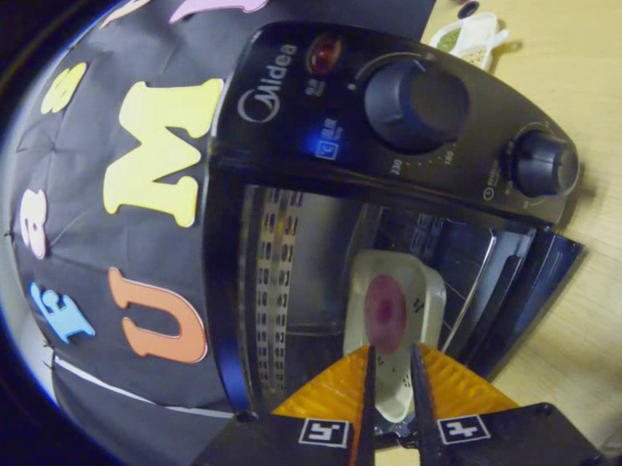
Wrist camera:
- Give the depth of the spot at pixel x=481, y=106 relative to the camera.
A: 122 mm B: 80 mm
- B
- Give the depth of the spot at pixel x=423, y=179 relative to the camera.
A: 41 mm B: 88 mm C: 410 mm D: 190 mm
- B
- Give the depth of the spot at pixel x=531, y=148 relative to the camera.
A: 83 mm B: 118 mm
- A
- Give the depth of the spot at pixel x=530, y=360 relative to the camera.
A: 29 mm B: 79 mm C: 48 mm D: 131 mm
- D
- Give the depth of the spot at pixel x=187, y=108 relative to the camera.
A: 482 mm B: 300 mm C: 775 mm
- A
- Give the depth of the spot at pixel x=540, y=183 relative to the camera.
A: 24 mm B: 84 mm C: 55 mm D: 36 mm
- B
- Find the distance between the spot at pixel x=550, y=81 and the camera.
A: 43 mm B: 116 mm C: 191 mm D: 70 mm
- B
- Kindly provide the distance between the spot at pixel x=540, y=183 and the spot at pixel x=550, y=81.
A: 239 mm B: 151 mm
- B
